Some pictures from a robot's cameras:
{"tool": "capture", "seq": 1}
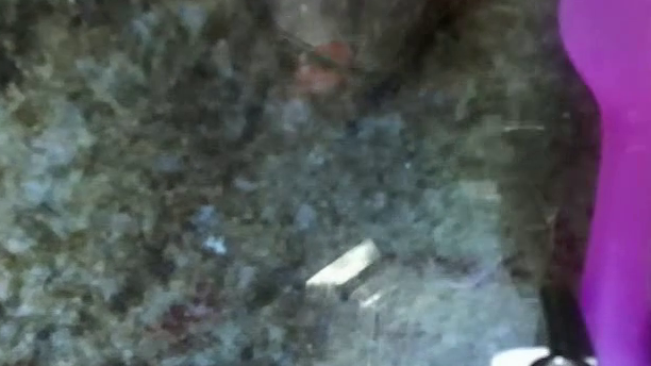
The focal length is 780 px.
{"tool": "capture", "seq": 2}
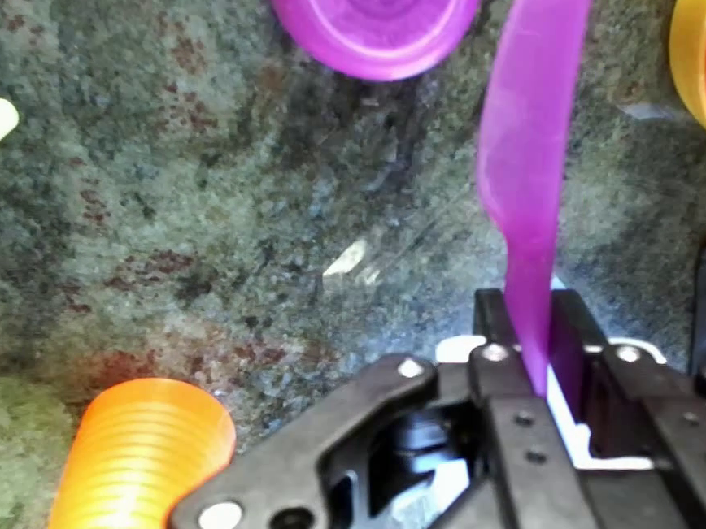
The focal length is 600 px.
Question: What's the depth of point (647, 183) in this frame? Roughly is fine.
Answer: 28 cm

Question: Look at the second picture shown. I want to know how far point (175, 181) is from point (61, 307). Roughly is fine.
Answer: 8 cm

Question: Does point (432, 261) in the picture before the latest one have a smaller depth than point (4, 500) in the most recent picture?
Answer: yes

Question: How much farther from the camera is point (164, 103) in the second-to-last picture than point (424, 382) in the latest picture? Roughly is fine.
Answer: 6 cm

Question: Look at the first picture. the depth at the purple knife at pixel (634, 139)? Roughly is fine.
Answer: 15 cm

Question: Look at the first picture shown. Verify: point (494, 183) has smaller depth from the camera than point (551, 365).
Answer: no

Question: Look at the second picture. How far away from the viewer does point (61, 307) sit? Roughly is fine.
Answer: 29 cm

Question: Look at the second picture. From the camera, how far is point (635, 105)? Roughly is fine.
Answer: 26 cm

